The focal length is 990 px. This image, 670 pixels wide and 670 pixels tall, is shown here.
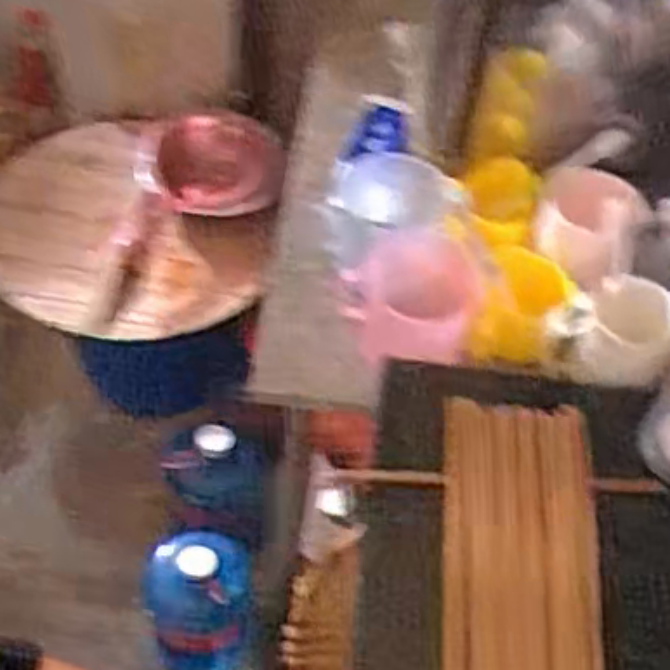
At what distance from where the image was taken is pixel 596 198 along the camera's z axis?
86.3cm

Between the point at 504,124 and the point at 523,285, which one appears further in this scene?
the point at 504,124

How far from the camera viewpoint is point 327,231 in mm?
916

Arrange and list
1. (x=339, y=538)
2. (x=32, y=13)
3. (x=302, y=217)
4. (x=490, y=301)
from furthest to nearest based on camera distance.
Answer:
(x=32, y=13) → (x=339, y=538) → (x=302, y=217) → (x=490, y=301)

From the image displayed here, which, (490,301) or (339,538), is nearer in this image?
(490,301)

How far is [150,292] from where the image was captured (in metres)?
1.362

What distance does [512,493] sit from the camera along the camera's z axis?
29.73 inches

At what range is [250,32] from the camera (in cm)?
146.4

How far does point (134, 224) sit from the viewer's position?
4.489 ft

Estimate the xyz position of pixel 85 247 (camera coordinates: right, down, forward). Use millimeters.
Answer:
(-345, -120, 1403)

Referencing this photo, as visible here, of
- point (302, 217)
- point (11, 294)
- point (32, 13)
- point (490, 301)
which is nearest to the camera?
point (490, 301)

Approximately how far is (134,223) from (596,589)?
856 millimetres

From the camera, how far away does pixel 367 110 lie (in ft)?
3.507

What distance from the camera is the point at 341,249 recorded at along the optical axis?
0.921 metres

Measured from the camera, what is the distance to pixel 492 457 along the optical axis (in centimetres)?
76.0

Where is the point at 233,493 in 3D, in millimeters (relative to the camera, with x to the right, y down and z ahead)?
(-138, 215, 1335)

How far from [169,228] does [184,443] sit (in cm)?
29.4

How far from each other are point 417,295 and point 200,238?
0.624m

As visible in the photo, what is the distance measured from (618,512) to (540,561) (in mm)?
70

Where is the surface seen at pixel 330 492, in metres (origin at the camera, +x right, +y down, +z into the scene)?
(-0.006, 0.206, 1.290)

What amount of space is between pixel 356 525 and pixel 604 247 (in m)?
0.492

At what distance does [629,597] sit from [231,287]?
796 mm

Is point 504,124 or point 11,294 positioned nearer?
point 504,124
